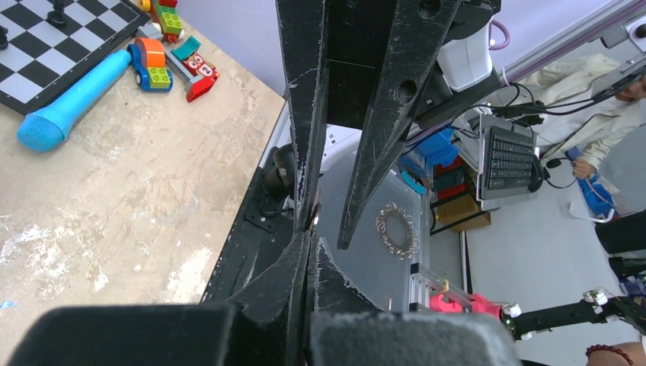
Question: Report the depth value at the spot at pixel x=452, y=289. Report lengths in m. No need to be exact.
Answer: 0.98 m

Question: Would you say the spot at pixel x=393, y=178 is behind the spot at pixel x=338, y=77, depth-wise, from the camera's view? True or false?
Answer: true

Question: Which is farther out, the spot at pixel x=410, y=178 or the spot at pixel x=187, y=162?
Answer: the spot at pixel x=410, y=178

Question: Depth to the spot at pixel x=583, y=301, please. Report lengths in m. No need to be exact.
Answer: 0.83 m

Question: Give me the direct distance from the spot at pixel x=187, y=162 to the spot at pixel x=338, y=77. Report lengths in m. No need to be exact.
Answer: 0.53 m

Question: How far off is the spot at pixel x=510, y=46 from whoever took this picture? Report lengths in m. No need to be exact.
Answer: 0.67 m

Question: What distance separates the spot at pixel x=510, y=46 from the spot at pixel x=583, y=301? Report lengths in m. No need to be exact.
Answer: 0.67 m

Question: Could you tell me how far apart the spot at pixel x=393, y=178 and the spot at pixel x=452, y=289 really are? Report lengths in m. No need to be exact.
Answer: 0.38 m

